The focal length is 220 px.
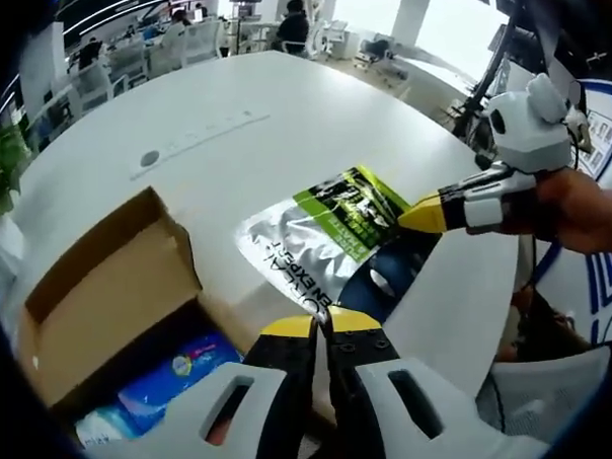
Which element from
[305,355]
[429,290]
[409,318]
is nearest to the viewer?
[305,355]

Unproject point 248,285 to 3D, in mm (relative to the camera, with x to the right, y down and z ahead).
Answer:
(-57, 56, 206)

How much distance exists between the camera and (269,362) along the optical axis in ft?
0.218

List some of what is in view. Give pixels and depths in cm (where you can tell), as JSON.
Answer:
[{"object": "white table", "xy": [224, 93], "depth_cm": 42.6}, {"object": "blue-and-white soft pack", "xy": [163, 382]}]

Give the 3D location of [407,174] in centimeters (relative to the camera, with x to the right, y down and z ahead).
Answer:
(17.6, -9.3, 33.4)

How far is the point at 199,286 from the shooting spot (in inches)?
4.48

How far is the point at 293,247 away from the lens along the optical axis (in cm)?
14.7

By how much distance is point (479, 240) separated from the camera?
27.7cm

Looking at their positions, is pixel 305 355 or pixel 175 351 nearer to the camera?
pixel 305 355

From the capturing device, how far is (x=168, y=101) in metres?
0.397

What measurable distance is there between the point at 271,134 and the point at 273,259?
0.277m

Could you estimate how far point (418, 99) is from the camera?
1.642 m

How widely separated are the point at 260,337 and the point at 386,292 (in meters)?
0.099

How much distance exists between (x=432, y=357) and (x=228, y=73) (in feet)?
2.693

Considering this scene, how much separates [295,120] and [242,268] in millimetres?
304

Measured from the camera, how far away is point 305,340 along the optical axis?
8.0 centimetres

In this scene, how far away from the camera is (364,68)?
323.4 cm

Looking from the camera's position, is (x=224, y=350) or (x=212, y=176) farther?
(x=212, y=176)
